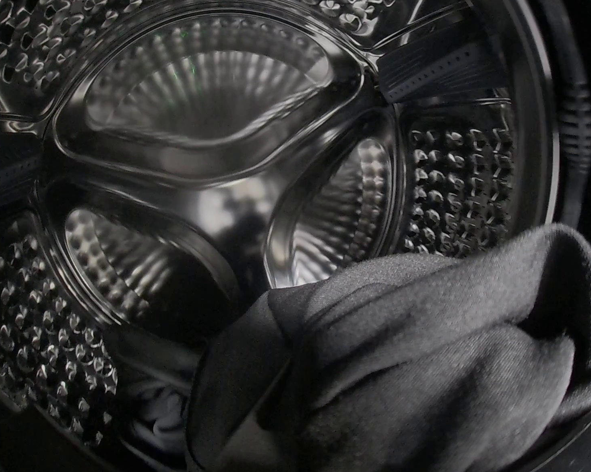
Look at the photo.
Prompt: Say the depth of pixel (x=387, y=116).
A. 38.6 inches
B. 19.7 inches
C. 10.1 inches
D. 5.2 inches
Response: C

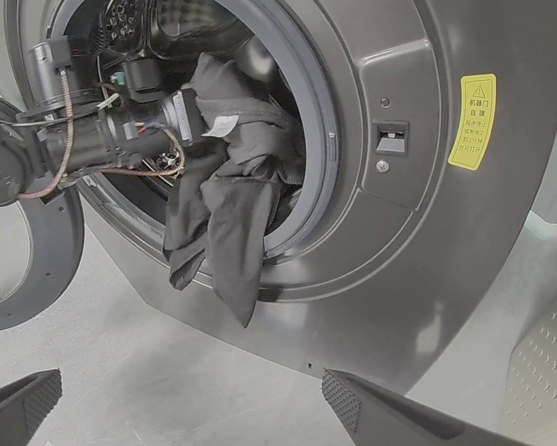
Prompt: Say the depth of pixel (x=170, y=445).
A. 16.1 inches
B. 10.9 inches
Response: A

